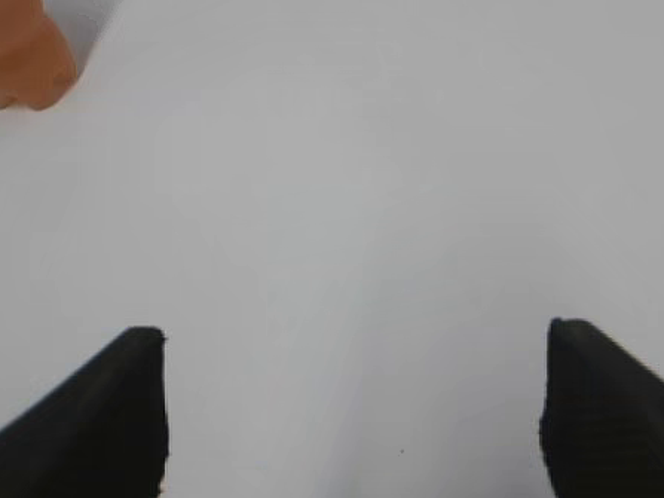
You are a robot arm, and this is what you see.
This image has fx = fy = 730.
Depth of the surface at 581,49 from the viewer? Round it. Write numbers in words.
forty-eight centimetres

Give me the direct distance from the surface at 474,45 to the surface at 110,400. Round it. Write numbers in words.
forty-four centimetres

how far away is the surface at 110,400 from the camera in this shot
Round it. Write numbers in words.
ten centimetres

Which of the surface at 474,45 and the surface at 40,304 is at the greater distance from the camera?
the surface at 474,45

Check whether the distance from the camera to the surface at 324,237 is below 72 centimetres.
yes

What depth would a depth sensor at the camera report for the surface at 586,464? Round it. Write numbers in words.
ten centimetres

